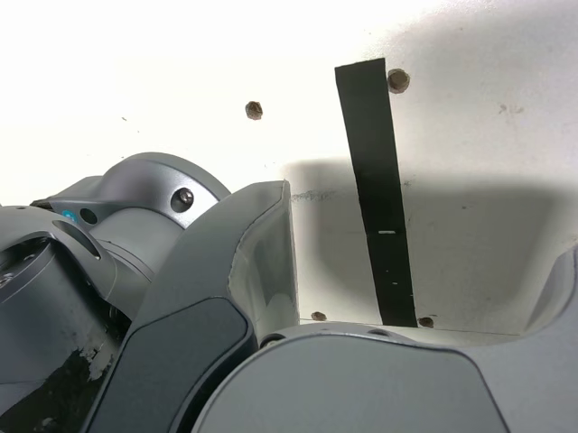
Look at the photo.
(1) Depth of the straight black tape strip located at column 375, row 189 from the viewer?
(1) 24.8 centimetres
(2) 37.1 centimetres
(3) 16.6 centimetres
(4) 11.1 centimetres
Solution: (3)
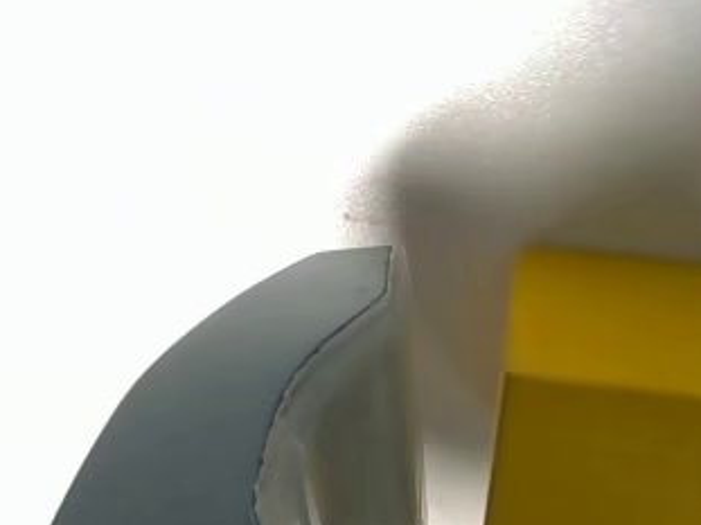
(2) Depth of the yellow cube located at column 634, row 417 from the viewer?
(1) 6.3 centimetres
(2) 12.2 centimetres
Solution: (2)
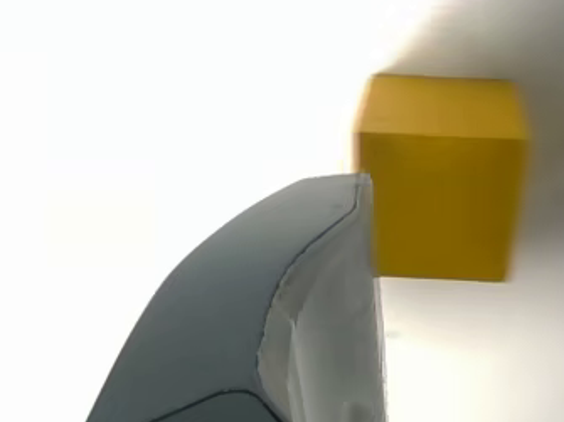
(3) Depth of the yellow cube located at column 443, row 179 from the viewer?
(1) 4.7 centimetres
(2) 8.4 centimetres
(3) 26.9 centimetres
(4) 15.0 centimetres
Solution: (4)
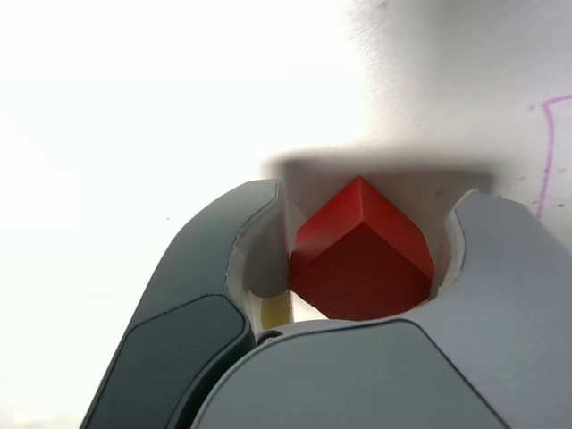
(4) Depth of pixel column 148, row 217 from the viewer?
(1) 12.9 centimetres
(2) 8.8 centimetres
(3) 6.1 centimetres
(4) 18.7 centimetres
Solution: (4)
